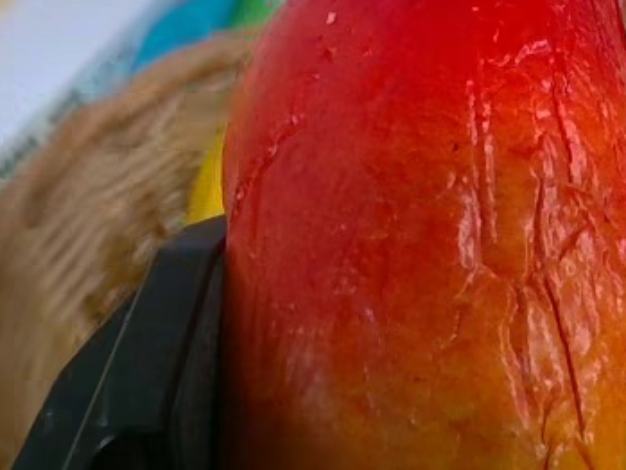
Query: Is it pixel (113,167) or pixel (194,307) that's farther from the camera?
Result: Pixel (113,167)
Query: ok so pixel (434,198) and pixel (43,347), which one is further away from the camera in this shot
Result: Pixel (43,347)
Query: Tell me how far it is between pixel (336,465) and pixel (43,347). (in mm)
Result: 144 millimetres
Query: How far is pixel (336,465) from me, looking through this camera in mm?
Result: 66 millimetres
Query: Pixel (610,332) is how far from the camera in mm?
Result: 65 millimetres
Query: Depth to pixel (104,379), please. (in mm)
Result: 66 millimetres
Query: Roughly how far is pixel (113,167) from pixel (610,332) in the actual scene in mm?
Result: 181 millimetres
